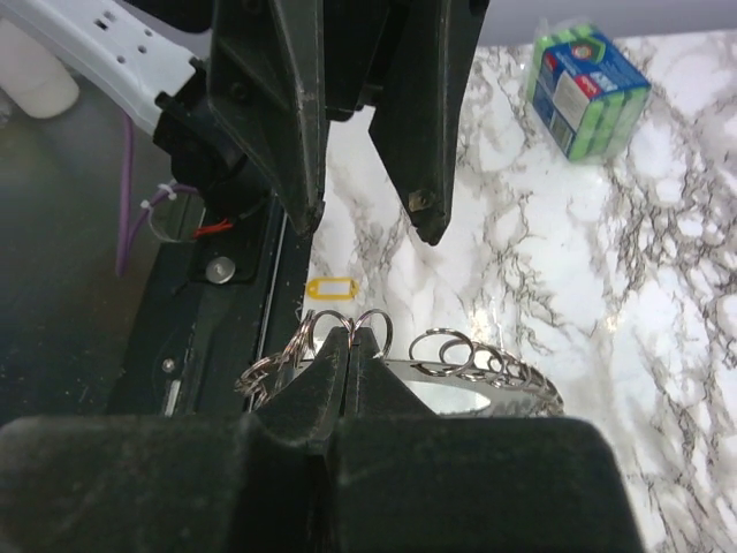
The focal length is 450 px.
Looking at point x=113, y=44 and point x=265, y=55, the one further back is point x=113, y=44.
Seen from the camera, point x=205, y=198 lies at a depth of 45 centimetres.
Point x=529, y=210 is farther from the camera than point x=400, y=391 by 36 centimetres.
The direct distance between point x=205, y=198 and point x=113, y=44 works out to 15 centimetres.
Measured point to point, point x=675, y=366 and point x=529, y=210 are 19 centimetres apart.
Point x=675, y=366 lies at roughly 35 centimetres from the camera.
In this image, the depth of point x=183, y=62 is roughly 36 centimetres.
